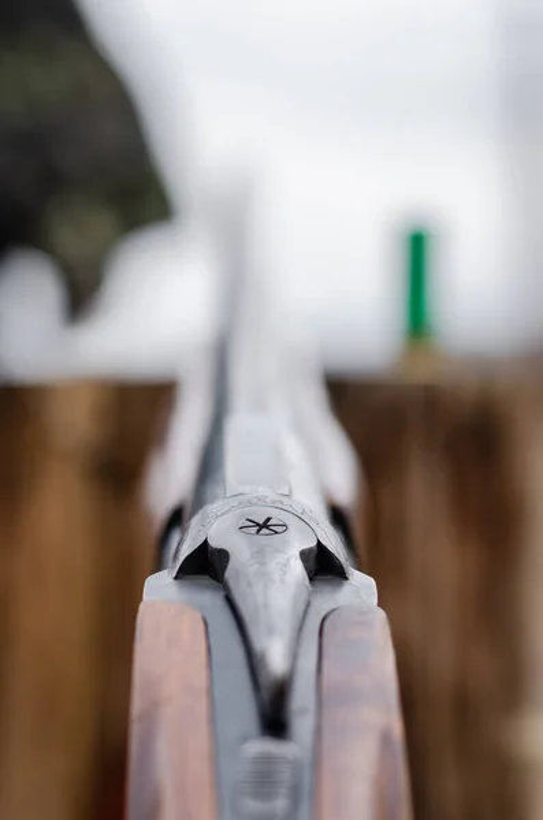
> What distance separates the wooden gun stock near (190, 727) from the camera, in centimetres? Digits only.
27
> Estimate depth: pixel (275, 517). (in centimetres) Digits only.
30
> How far away does pixel (261, 682) sit from the point where this was shot, in centimetres? Digits only.
26
> From this vantage point, how far off is pixel (246, 566), in centimetres? Digits only.
28
> Say the depth of pixel (272, 592). (in centimetres) Digits only.
28
> I'm wondering how far pixel (246, 566) is from the wooden gun stock near (190, 727). (in centimetres) Digits only.
3
> dist pixel (275, 517) to pixel (261, 682), in centimetres? Digits only.
4
